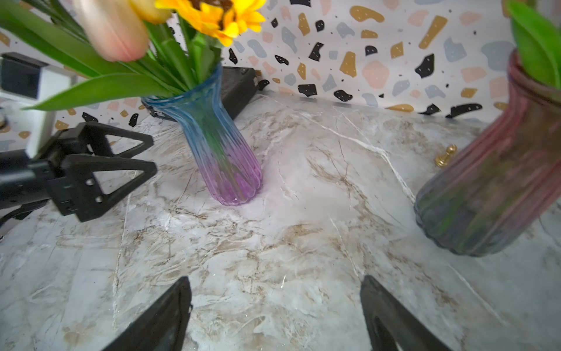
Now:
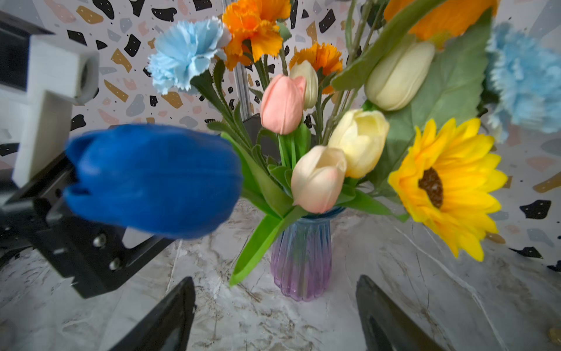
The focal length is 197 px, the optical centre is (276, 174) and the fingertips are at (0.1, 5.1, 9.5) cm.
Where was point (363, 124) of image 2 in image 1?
out of view
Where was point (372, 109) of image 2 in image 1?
out of view
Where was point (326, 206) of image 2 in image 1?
[125, 42]
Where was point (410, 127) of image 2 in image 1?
out of view
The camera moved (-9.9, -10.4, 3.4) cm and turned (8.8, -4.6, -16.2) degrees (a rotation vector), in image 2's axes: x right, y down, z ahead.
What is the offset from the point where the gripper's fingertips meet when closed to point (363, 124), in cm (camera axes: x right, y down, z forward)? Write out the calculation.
Same point in image 1: out of view, so can't triangulate
Depth by eye ≈ 11.4 cm
Right of the camera ≈ 5.0 cm
Down from the camera ≈ -2.7 cm
Offset = (right, down, depth) - fingertips = (5.0, -2.7, 11.4) - (0.1, 5.1, 9.5) = (4.9, -7.8, 1.9) cm
If I closed now, would that point be between the fingertips? no
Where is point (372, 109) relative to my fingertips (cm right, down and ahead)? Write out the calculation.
Same point in image 1: out of view, so can't triangulate
Depth by eye ≈ 15.3 cm
Right of the camera ≈ 7.5 cm
Down from the camera ≈ -4.7 cm
Offset = (right, down, depth) - fingertips = (7.5, -4.7, 15.3) - (0.1, 5.1, 9.5) = (7.4, -9.8, 5.8) cm
If I closed now, would that point be between the fingertips? no
